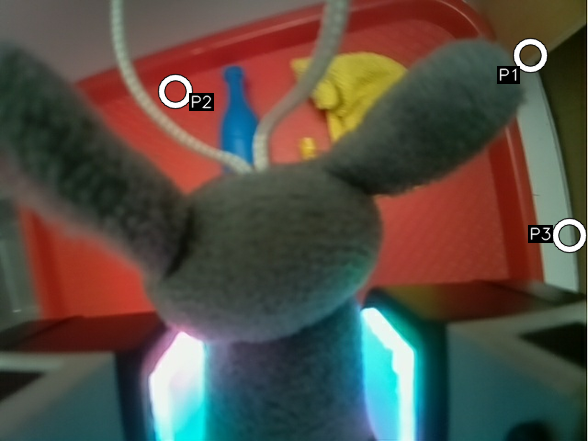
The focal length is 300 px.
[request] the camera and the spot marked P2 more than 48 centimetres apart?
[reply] no
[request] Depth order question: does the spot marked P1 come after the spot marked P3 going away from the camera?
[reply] no
